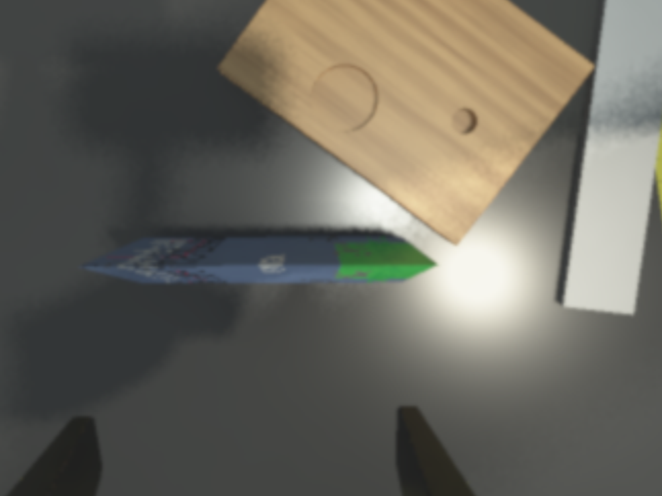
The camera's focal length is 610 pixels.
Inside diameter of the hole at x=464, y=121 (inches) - 0.4 inches
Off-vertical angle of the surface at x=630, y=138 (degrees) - 90 deg
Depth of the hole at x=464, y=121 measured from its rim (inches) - 0.3 inches
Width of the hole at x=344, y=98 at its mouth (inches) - 1.0 inches
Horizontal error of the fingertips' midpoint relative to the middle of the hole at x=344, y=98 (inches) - 3.3 inches
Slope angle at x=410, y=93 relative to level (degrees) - 0 deg
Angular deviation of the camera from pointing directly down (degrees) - 8 deg
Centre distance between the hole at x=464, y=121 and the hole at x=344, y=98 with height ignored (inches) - 1.8 inches
